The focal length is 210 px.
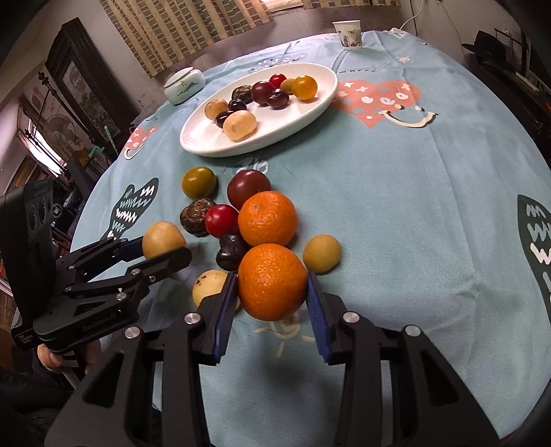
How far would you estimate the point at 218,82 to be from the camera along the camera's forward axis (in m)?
0.494

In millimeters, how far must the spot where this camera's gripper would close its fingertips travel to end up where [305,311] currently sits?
33

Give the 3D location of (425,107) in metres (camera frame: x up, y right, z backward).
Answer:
(0.155, 0.201, -0.190)

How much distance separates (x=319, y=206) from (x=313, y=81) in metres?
0.189

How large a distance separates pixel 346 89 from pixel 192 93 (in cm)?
47.1

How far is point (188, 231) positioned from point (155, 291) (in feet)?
0.251

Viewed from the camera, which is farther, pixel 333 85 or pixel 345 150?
pixel 333 85

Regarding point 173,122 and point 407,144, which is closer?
point 407,144

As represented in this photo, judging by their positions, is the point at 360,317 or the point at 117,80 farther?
the point at 117,80

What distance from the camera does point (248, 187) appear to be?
177 millimetres

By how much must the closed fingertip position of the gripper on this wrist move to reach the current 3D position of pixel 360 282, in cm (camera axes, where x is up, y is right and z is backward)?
(-0.3, 6.0, -0.5)

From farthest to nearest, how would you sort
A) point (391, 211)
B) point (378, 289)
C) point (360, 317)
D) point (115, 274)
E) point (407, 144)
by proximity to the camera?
point (115, 274)
point (407, 144)
point (391, 211)
point (378, 289)
point (360, 317)

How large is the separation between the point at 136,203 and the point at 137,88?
5.164 ft

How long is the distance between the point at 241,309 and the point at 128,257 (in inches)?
4.59

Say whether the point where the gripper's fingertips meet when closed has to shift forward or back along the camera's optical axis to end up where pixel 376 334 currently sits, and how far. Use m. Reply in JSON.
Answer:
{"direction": "back", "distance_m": 0.065}

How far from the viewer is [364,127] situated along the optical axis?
0.209 meters

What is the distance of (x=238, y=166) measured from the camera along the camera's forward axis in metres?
0.246

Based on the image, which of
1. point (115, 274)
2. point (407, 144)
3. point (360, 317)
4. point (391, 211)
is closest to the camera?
point (360, 317)

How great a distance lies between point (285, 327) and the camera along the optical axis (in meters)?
0.136

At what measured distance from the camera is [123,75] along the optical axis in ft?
3.324

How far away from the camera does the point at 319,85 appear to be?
0.877 feet

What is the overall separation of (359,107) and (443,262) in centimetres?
21.7

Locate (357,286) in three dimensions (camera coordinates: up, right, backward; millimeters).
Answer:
(-43, 59, -134)

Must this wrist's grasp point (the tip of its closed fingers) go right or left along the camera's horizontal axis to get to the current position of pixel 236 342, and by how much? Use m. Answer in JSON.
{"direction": "left", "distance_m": 0.028}

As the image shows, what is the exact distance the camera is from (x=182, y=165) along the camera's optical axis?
299 millimetres

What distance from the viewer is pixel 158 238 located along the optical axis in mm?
150

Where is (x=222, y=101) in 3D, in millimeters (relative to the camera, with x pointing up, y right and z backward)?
(206, -83, -302)
